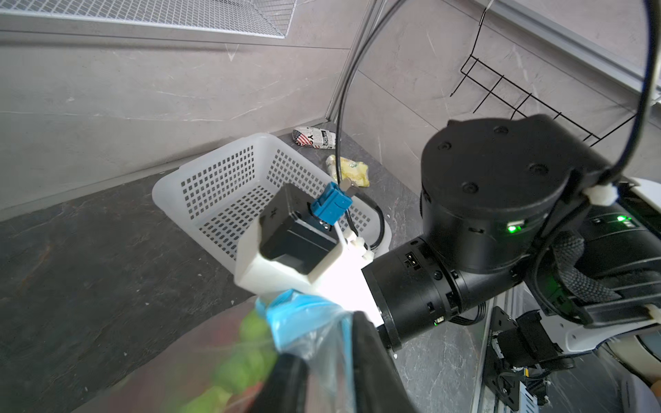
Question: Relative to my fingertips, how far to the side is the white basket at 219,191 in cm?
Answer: In the left-right direction, the white basket at 219,191 is displaced from the claw by 21.2 centimeters to the left.

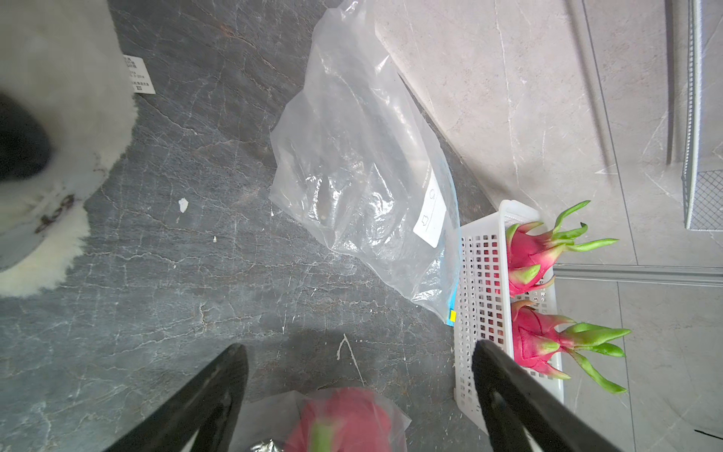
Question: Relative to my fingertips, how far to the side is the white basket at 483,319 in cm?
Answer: In the left-right direction, the white basket is displaced from the claw by 18.7 centimeters to the right.

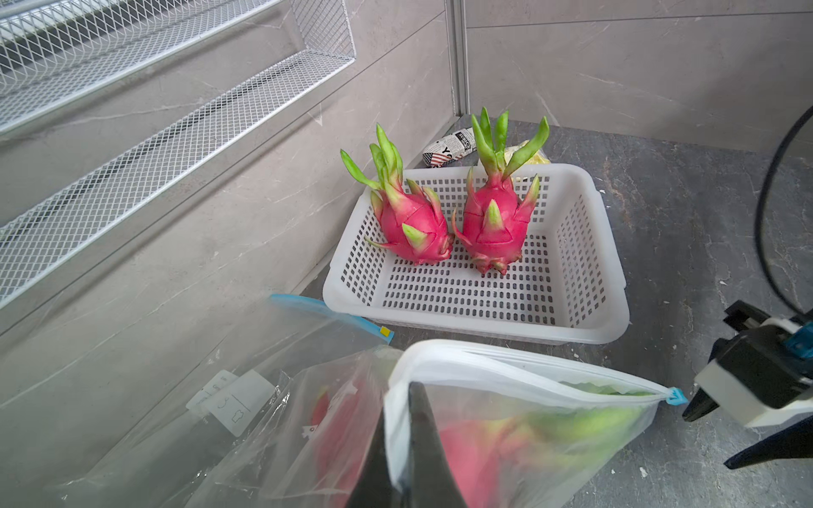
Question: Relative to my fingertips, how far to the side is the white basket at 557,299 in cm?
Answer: In the left-right direction, the white basket is displaced from the claw by 21.5 centimeters to the right.

